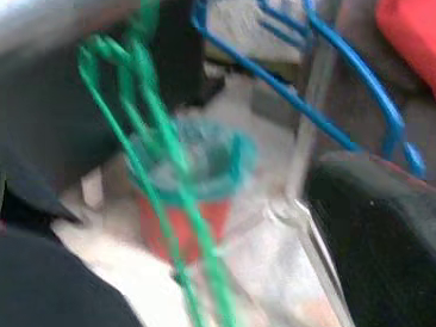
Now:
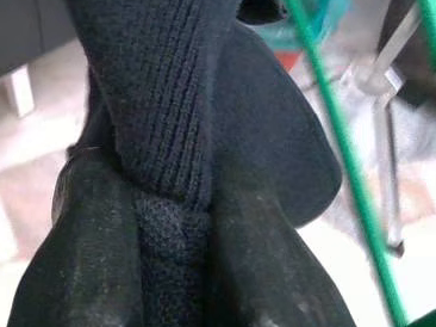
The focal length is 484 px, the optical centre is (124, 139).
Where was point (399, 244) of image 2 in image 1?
out of view
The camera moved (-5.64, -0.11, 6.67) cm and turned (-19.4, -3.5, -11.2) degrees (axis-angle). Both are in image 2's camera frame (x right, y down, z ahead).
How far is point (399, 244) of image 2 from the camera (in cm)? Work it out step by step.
Match in image 1: out of view, so can't triangulate
Depth by eye ≈ 88.5 cm
